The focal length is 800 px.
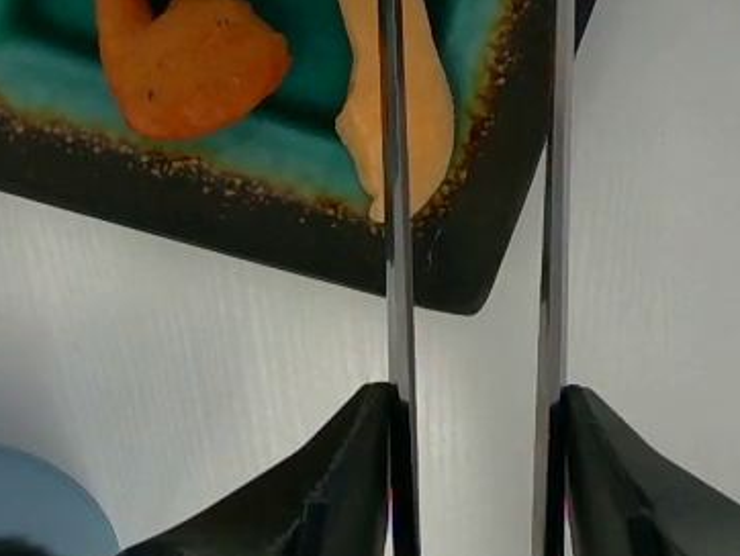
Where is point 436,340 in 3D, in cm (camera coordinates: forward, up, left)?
(29.4, -2.3, -2.5)

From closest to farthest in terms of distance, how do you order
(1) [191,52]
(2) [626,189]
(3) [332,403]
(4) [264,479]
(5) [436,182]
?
(4) [264,479]
(1) [191,52]
(5) [436,182]
(2) [626,189]
(3) [332,403]

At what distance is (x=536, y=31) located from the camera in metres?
0.244

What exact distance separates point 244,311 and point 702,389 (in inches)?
7.04

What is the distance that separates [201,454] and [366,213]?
114mm

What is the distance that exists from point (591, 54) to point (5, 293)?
0.697ft

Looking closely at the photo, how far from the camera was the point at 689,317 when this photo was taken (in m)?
0.295

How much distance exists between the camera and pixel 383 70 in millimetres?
243

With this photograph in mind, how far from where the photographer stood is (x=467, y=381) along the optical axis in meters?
0.300

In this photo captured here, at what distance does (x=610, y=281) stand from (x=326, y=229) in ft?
0.352

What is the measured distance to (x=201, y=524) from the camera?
89 millimetres

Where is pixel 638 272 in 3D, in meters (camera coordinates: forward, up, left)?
(0.289, 0.002, -0.100)

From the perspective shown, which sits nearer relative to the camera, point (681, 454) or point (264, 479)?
point (264, 479)

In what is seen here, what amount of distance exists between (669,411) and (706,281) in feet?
0.183

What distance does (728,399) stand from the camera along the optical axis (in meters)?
0.306

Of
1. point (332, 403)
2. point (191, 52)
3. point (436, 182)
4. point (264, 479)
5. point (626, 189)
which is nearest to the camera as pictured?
point (264, 479)

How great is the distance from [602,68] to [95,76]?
0.528ft

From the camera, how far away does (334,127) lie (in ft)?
0.856

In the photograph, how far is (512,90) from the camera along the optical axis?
250mm

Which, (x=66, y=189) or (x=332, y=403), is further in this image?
(x=332, y=403)

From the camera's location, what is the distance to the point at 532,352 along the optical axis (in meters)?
0.297

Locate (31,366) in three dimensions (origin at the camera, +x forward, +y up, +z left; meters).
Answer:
(0.294, -0.031, 0.115)
